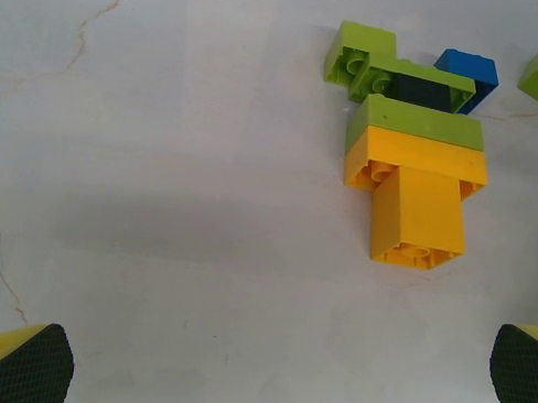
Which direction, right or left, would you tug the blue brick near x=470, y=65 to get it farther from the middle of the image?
Right
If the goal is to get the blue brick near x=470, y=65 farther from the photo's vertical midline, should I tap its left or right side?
Left
